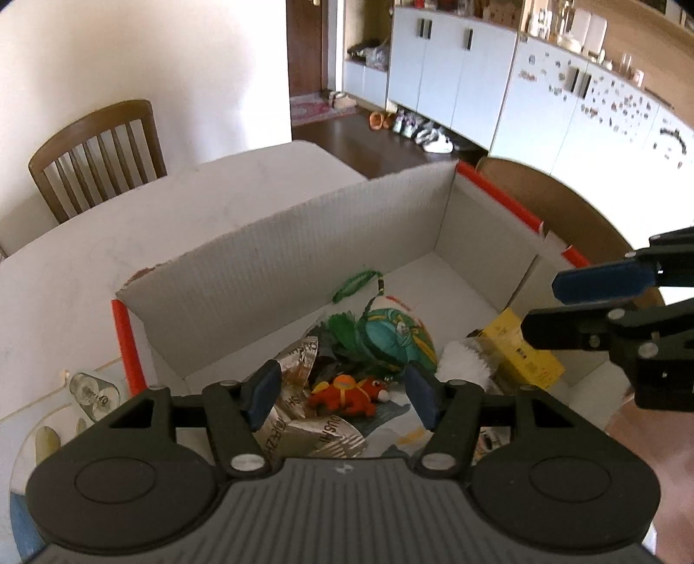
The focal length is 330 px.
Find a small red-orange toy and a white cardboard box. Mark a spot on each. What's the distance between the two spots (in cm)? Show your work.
Small red-orange toy: at (345, 396), depth ≈ 19.0 cm
White cardboard box: at (456, 249), depth ≈ 30.3 cm
Difference in the image plane ≈ 15.0 cm
Depth difference = 30.3 - 19.0 = 11.3 cm
Total distance = sqrt(difference in the image plane^2 + depth difference^2) = sqrt(15.0^2 + 11.3^2) = 18.8 cm
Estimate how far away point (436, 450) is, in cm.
6.4
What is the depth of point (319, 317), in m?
0.278
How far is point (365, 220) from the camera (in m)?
0.245
